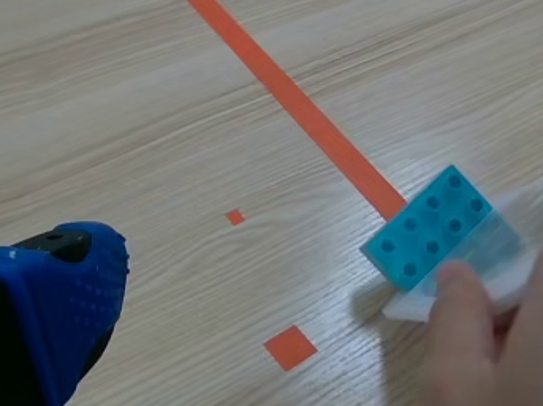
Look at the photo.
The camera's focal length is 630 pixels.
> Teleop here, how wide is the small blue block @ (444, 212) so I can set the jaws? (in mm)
31
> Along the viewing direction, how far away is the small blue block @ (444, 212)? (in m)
0.323
